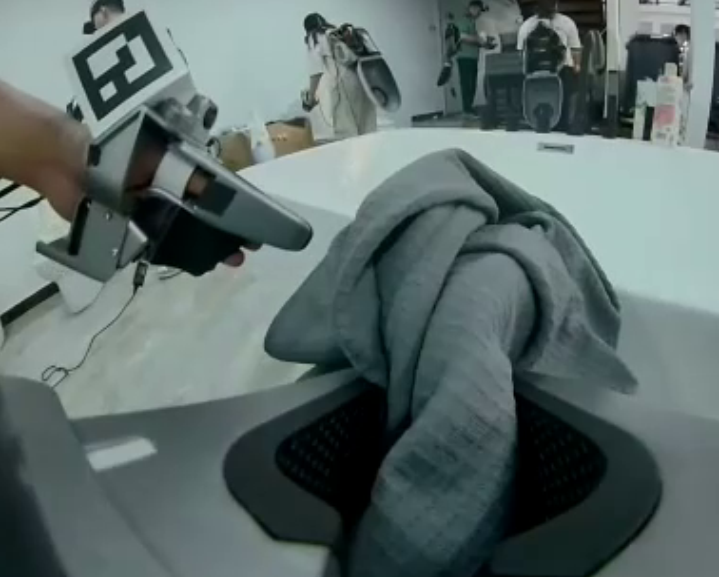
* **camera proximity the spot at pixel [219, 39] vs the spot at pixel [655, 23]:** spot at pixel [219, 39]
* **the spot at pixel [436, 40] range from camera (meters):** 3.19
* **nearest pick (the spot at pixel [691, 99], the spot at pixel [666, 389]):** spot at pixel [666, 389]
